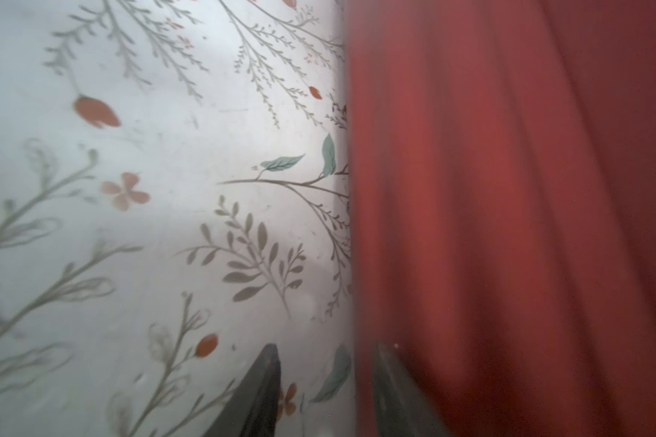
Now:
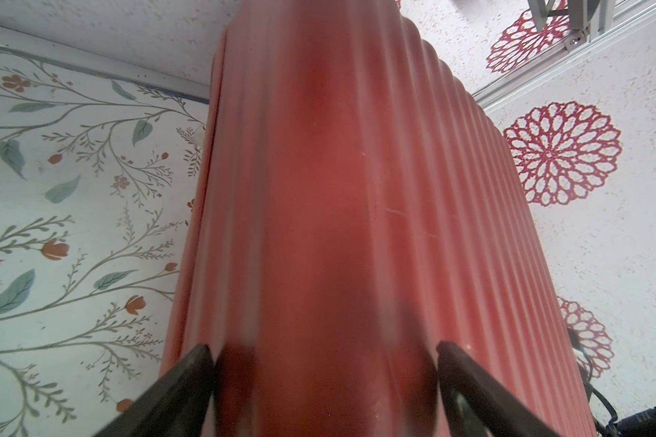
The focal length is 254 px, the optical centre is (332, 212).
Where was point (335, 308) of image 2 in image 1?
moved
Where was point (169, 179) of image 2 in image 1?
out of view
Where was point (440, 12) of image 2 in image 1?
out of view
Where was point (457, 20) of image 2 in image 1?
out of view
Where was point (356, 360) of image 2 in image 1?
moved
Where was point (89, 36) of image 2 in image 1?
out of view
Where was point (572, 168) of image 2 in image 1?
out of view
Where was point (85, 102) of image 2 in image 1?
out of view
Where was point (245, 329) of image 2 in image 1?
moved
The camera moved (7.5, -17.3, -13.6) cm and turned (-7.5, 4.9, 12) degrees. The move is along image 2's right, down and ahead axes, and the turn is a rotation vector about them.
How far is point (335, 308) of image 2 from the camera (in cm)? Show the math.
Same point in image 1: it moved, so can't triangulate
Depth ~ 8.0 cm
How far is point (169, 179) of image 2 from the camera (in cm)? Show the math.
Same point in image 1: out of view, so can't triangulate
Depth ~ 28.0 cm
